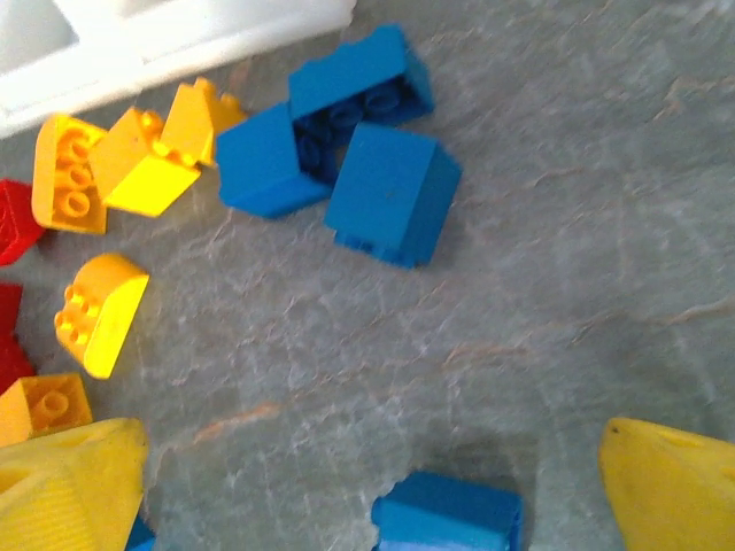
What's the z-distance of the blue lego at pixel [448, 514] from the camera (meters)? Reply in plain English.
It's roughly 0.132 m from the lens.
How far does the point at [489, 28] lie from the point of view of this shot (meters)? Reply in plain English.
About 0.172 m from the camera.
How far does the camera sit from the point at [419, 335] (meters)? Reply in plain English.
Roughly 0.172 m from the viewpoint.
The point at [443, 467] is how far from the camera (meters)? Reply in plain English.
The point at [443, 467] sits about 0.163 m away.
